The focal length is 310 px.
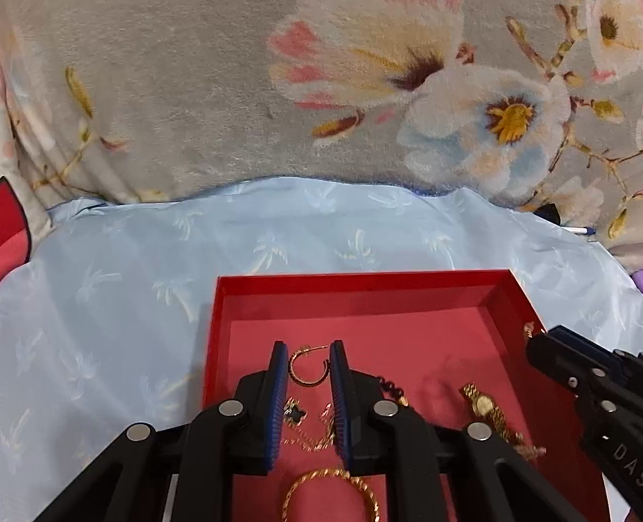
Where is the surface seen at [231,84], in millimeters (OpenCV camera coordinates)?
(-85, -172, 254)

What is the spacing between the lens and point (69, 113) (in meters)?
0.237

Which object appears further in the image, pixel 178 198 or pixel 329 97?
pixel 178 198

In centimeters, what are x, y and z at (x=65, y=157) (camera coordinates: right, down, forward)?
(-33.1, -14.0, 28.0)

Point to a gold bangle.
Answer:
(332, 512)

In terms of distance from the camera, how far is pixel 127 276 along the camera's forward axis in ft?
0.789

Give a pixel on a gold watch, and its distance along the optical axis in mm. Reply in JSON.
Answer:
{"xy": [485, 407], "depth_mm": 185}

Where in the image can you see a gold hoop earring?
(308,370)

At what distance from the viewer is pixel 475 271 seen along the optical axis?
0.230 meters

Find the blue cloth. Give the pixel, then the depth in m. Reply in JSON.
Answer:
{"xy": [83, 320], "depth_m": 0.201}

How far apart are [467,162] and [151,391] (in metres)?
0.393

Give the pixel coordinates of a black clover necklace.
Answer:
[295,412]

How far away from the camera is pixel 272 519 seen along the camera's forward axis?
12.9 cm

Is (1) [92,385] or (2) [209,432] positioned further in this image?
(1) [92,385]

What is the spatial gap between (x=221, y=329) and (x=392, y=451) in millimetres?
158

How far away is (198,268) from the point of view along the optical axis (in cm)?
25.8

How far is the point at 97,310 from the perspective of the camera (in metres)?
0.210

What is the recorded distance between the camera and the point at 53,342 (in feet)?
0.592

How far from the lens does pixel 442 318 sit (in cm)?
25.1

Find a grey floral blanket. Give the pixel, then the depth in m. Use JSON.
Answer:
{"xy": [208, 70], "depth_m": 0.238}

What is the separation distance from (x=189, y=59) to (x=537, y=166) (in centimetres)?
42.6

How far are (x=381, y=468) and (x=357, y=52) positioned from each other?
295 millimetres

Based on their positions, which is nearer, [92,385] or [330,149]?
[92,385]
